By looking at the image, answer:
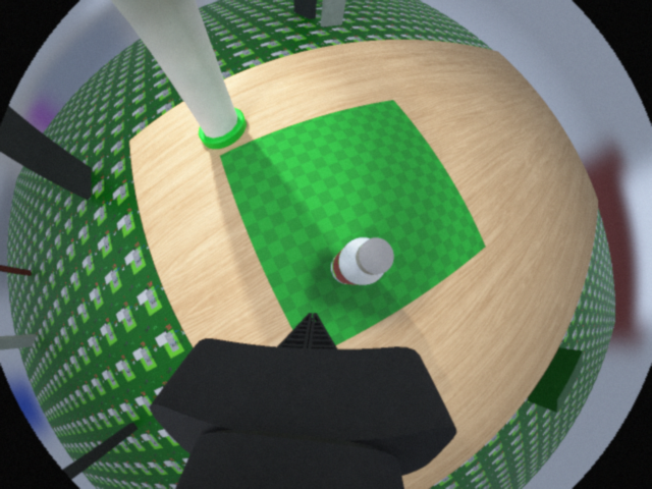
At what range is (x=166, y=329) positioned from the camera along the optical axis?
2.659ft

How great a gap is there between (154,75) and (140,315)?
2.073 m

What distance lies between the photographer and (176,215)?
293 millimetres

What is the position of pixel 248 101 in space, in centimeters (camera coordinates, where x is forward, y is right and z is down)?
(34.3, -15.5, -28.4)

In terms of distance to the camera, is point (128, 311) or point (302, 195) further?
point (128, 311)

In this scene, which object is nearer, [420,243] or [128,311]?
[420,243]

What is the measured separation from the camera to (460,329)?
0.298 meters

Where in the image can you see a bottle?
(367, 258)

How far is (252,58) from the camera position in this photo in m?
1.165

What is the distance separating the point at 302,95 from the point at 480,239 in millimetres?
441

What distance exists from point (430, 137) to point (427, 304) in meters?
0.319

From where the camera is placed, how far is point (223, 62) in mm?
1146

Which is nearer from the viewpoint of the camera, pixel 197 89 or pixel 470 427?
pixel 197 89

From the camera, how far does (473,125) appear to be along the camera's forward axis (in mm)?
388

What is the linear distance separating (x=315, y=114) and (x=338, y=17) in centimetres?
218.3

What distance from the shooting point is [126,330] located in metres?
0.772

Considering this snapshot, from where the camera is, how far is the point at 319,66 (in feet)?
1.237

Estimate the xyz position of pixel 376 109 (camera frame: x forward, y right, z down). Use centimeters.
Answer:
(36.1, 10.0, -26.7)
